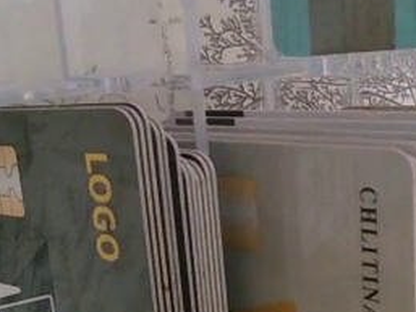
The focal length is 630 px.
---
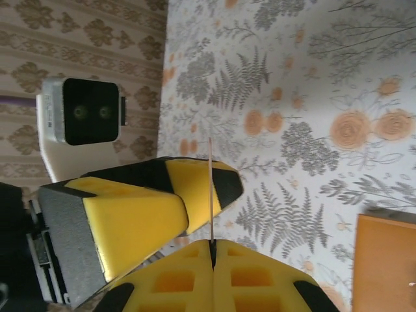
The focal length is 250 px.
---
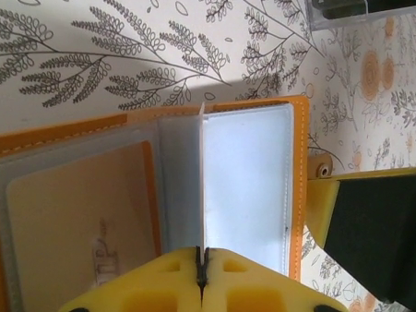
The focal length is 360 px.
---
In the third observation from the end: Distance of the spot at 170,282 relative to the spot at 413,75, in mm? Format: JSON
{"answer_mm": 145}
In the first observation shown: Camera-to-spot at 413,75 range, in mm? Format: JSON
{"answer_mm": 201}
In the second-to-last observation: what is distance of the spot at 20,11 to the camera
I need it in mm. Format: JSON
{"answer_mm": 549}
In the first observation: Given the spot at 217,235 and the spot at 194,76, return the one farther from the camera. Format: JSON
{"answer": "spot at 194,76"}
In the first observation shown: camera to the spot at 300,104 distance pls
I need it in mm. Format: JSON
{"answer_mm": 171}
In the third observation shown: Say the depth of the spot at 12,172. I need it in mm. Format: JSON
{"answer_mm": 87}
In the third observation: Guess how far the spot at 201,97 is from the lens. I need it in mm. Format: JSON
{"answer_mm": 148}
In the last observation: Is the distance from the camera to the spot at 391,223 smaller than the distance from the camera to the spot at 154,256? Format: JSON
{"answer": false}
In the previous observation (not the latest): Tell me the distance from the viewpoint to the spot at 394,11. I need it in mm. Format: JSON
{"answer_mm": 241}
